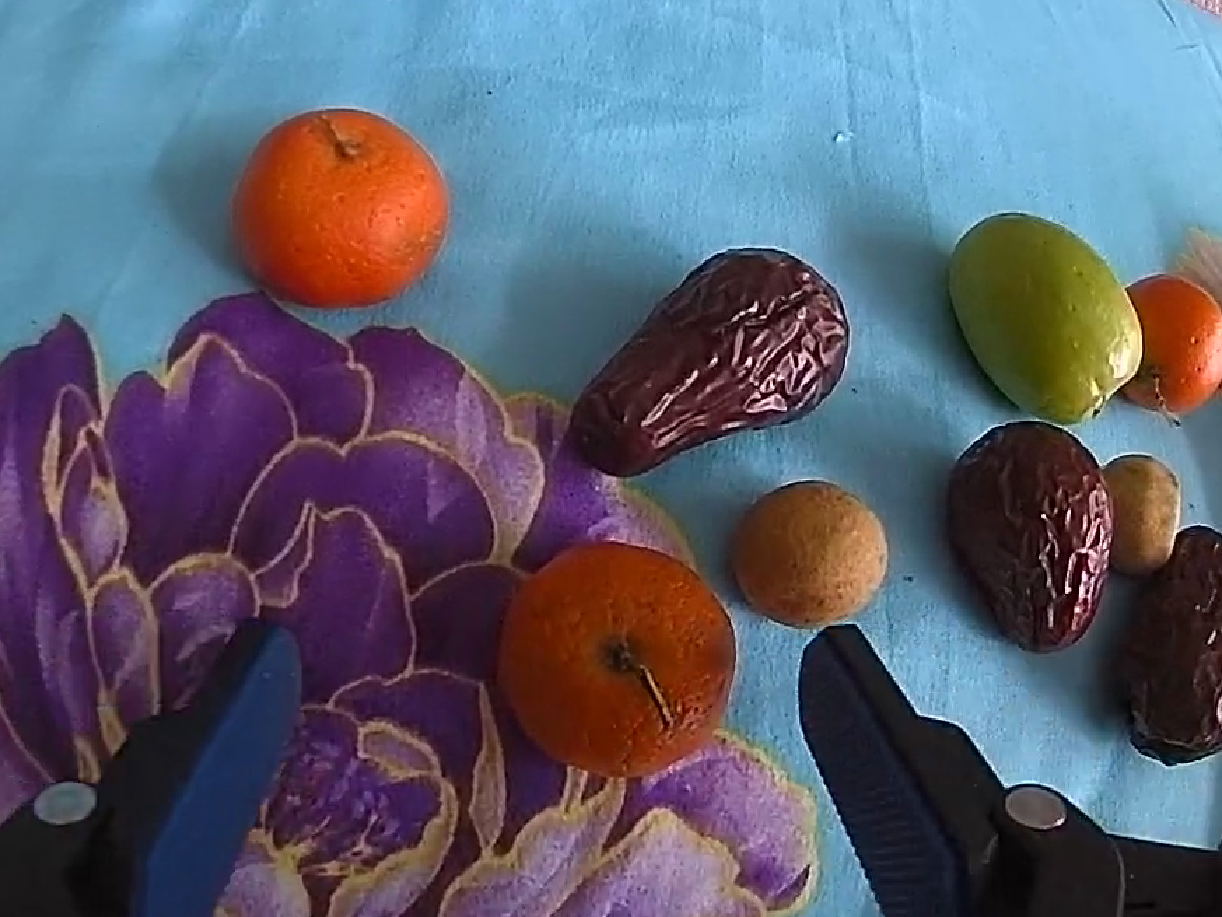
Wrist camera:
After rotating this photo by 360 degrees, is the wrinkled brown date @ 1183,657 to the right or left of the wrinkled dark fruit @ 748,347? right
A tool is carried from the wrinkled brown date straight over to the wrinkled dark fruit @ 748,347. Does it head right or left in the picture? left
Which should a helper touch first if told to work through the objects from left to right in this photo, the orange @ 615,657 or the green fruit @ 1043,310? the orange
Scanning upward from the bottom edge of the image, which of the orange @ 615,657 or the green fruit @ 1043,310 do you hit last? the green fruit
